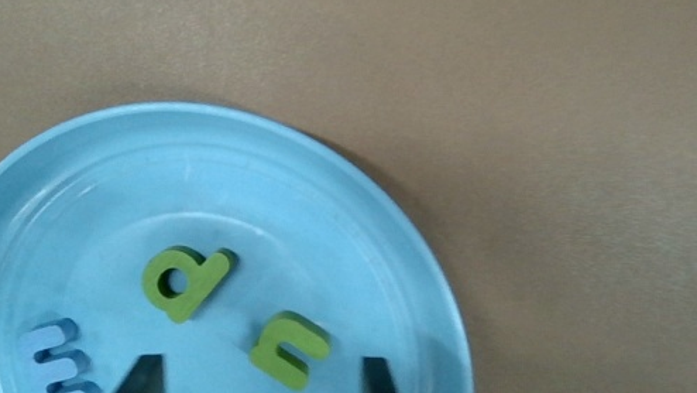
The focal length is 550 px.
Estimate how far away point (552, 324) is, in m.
0.20
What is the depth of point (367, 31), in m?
0.19
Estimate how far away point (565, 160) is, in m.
0.19
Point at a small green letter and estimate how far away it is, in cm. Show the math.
Location: (203, 273)
Opposite edges: (163, 252), (210, 293)
Size in the image = sqrt((210 - 163)^2 + (293 - 252)^2) = 62 px
Actual size: about 2.3 cm
Distance from the camera = focal length * actual size / size in the image = 550 * 2.3 / 62 = 20.4 cm
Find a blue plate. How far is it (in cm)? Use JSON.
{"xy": [47, 249], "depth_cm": 20.8}
